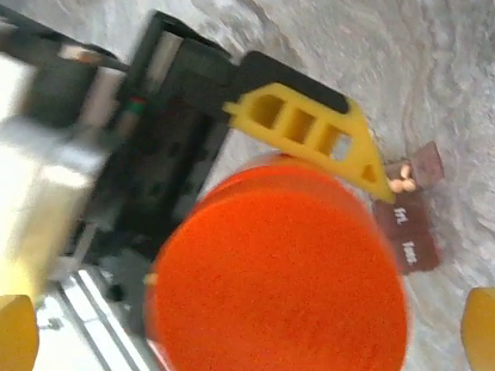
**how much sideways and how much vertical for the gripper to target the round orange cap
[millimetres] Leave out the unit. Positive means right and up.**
(+6, +5)

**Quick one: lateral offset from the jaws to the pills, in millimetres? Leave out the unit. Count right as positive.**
+128

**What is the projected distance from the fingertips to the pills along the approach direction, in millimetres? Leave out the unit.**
254

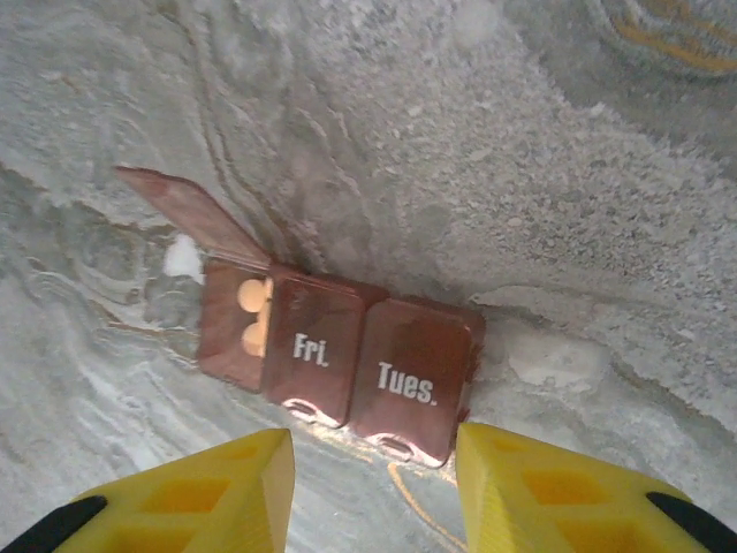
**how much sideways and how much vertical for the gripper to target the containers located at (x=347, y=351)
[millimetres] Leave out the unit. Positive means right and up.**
(-7, +2)

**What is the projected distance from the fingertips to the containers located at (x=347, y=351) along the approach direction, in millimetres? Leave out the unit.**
31

